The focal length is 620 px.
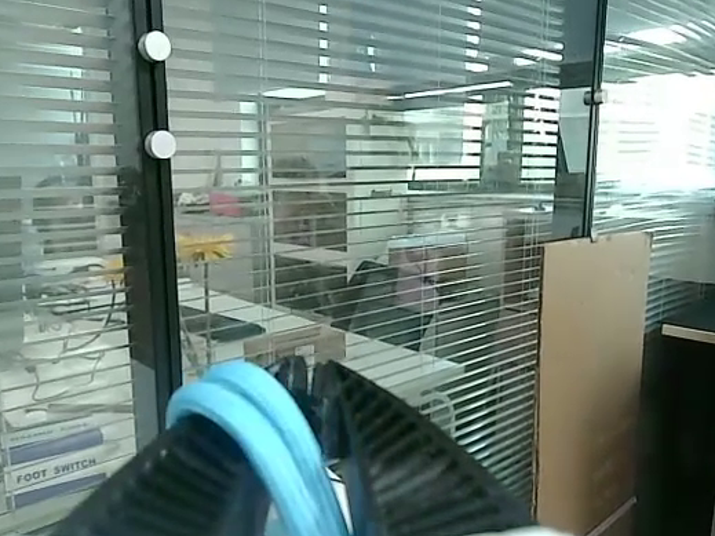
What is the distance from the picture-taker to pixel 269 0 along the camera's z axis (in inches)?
28.03

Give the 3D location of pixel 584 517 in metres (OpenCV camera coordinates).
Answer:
(0.477, 0.525, 1.340)

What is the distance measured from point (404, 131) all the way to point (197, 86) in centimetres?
33.1

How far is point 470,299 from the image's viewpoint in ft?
3.46

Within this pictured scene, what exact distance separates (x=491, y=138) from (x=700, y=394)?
3.193ft

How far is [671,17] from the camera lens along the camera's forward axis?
1331mm

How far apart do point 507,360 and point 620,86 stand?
57.8 centimetres

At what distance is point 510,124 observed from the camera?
1048 millimetres

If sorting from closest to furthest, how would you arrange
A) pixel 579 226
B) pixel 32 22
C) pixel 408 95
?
pixel 32 22 → pixel 408 95 → pixel 579 226

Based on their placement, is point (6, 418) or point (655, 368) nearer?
point (6, 418)

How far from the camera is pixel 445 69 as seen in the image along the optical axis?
0.93 metres

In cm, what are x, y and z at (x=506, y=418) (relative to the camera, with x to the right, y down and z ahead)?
(27.2, 27.6, 115.8)

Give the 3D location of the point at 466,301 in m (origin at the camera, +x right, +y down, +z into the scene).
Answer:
(0.182, 0.055, 1.051)

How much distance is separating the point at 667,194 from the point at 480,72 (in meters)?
0.69

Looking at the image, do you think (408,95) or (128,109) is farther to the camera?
(408,95)

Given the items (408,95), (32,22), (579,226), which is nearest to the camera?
(32,22)

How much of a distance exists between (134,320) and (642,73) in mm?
1116

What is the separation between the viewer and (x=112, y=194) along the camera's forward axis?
63.2cm

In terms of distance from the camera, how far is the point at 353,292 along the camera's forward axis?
2.893 ft

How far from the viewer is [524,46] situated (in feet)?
3.40

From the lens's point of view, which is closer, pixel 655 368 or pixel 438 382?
pixel 438 382

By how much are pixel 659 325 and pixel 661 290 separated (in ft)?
0.27

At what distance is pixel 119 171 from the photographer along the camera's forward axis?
2.069 feet
